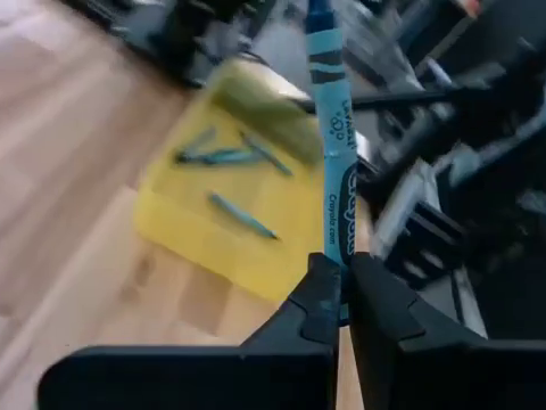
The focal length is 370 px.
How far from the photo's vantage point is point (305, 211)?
1.575ft

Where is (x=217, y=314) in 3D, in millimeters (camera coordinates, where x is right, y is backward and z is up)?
(-49, -339, -99)

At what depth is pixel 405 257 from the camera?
2.163 ft

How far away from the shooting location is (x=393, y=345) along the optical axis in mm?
58

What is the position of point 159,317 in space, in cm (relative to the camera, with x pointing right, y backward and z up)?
(-9.2, -31.1, -9.2)

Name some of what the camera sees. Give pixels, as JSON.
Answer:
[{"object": "blue-green paper-wrapped crayon", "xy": [329, 149]}]

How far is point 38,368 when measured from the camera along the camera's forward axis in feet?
0.823

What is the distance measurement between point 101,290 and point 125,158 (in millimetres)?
143

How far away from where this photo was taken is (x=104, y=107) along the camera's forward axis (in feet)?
1.340

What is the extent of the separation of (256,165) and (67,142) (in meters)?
0.210

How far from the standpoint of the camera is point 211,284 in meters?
0.353

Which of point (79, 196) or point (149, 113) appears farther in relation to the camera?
point (149, 113)

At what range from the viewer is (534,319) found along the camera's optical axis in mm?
1776

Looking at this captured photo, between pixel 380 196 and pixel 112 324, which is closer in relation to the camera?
pixel 112 324

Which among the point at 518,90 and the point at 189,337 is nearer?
the point at 189,337

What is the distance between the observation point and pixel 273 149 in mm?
524

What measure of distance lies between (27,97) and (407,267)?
24.05 inches

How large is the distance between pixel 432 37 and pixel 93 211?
12.364 ft
